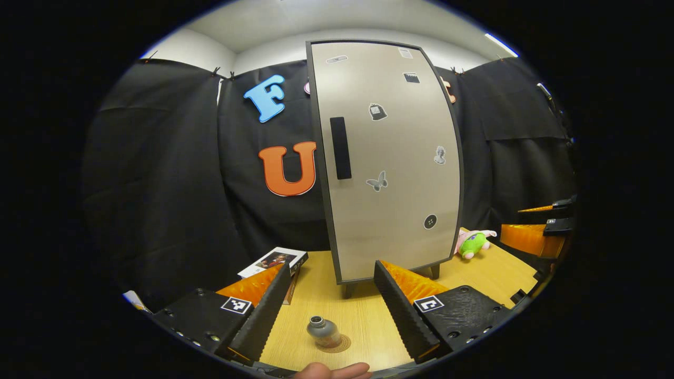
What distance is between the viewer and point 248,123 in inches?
31.10

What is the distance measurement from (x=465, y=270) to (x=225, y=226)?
117.7 centimetres

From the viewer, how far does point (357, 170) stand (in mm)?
367

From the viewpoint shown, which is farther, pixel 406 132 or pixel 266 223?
pixel 266 223

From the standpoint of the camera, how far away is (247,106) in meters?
0.775

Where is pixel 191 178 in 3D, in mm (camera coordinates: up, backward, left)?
(74, -599, 702)

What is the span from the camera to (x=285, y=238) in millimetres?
868

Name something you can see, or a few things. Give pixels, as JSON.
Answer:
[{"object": "coaster", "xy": [337, 345]}]

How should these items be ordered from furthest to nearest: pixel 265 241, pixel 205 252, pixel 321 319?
pixel 265 241, pixel 205 252, pixel 321 319

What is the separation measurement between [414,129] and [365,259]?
39.4 cm

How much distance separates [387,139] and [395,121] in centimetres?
5.6

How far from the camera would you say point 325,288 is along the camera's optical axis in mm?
547

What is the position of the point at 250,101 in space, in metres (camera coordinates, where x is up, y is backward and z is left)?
(0.601, -0.771, 0.496)

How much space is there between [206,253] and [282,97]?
104.6cm

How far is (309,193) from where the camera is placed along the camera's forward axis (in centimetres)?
82.8

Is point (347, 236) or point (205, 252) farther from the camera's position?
point (205, 252)

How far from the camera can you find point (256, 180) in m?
0.821

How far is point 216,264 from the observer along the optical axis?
669 mm
